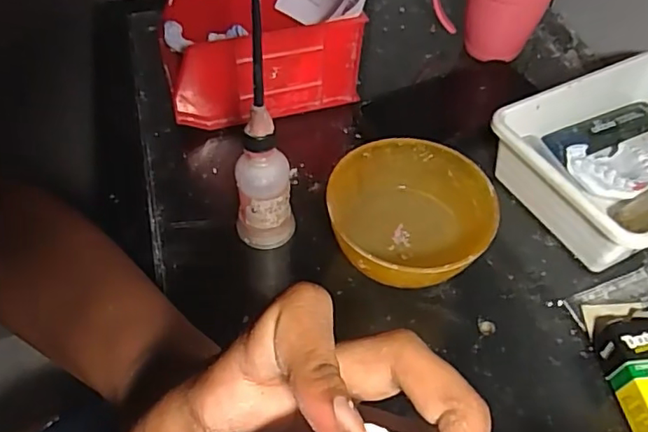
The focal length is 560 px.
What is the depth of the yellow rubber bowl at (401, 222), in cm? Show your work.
Opposite edges: (327, 212), (499, 212)
Real size ≈ 12.0 cm
Size in pixels = 499 - 327 = 172 px
Distance = focal length · real size / size in pixels = 560 · 12.0 / 172 = 39.1 cm
